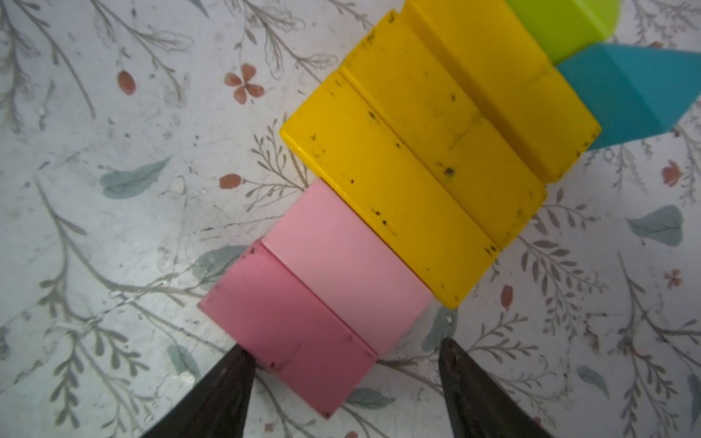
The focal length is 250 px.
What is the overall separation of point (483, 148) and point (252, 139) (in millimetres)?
90

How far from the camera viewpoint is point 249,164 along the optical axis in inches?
3.85

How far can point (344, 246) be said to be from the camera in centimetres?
8.8

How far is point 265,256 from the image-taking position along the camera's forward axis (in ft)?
0.278

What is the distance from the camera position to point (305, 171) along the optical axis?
101mm

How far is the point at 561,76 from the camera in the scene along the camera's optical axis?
0.324 ft

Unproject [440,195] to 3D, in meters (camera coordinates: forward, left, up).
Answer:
(0.093, -0.035, 0.007)

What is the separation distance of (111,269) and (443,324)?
0.135 meters

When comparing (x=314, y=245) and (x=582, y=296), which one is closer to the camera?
(x=314, y=245)

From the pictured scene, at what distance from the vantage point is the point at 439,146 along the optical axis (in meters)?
0.092

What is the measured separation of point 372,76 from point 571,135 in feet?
0.277

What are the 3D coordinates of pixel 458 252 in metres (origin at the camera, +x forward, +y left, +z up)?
(0.094, -0.042, -0.013)

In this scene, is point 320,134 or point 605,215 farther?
point 605,215

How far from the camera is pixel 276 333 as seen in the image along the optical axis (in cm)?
8.6

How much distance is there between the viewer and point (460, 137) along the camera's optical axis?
0.093 meters

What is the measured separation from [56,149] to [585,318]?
0.233 m

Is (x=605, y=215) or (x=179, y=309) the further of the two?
(x=605, y=215)
